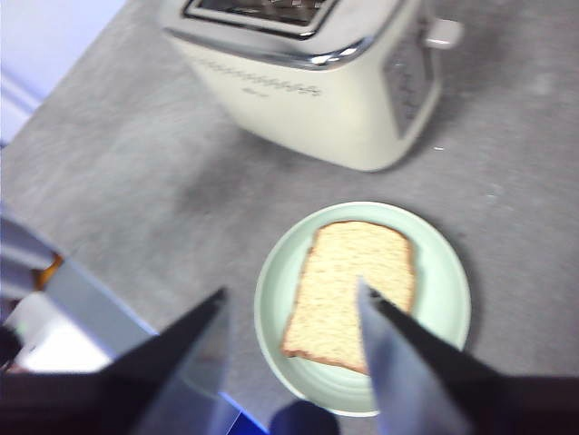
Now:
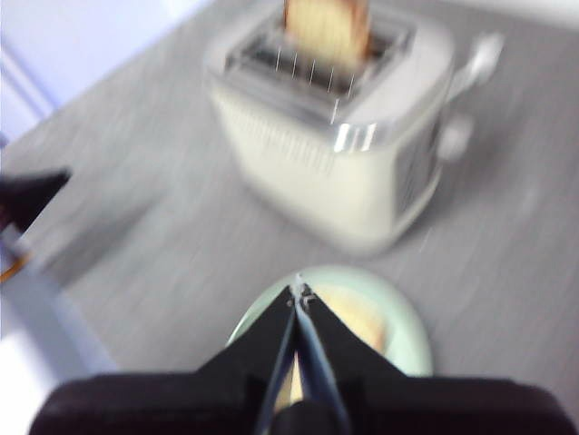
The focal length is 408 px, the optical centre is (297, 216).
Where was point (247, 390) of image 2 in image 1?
on the gripper
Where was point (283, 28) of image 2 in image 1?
out of view
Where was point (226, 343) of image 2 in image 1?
[254, 292]
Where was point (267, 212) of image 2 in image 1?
[267, 158]
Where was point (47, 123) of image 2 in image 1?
[34, 120]
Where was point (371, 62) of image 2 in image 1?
out of view
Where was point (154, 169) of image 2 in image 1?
[148, 141]
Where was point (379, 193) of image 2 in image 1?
[373, 110]
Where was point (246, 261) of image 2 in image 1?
[257, 211]
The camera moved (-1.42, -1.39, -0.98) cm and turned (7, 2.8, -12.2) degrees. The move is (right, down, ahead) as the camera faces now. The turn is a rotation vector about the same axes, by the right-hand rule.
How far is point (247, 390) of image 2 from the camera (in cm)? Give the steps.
In image 1: it moves with the camera, so can't triangulate
Depth by eye ≈ 5.8 cm
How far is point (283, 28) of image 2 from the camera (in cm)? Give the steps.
In image 1: out of view, so can't triangulate
Depth by eye ≈ 44.4 cm
